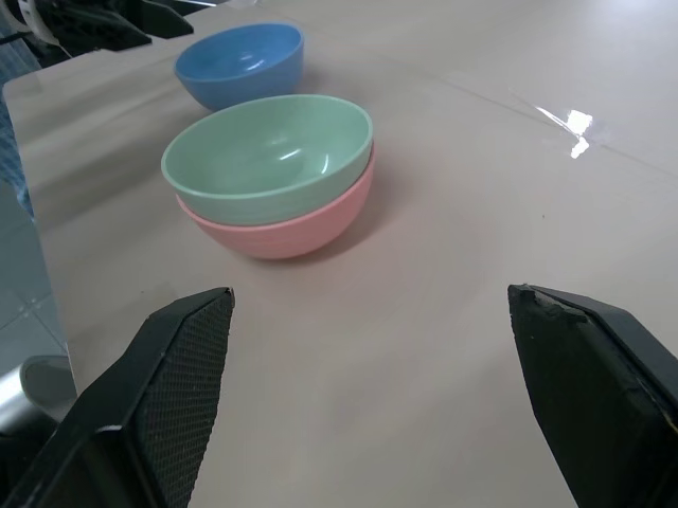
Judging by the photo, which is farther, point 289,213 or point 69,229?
point 69,229

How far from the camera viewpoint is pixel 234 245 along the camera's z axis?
24.5 cm

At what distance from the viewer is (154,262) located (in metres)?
0.288

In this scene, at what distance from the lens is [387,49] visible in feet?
1.522

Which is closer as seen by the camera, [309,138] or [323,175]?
[323,175]

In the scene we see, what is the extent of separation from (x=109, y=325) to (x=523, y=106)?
35.5 cm

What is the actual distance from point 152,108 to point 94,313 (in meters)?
0.282

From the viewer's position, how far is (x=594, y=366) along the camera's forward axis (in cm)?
6.7

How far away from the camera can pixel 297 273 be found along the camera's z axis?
10.10 inches

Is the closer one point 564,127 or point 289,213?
point 289,213

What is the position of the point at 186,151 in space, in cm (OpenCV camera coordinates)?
(-9.8, -6.8, 27.8)

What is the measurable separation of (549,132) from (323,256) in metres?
0.203

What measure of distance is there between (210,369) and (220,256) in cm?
20.2

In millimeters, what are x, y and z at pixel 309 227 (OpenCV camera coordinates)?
(-13, -15, 232)

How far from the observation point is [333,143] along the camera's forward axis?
1.004 ft

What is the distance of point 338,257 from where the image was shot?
0.859 ft

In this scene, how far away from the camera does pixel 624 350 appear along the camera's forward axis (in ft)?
0.211

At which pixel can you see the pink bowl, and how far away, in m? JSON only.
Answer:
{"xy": [291, 224], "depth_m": 0.226}
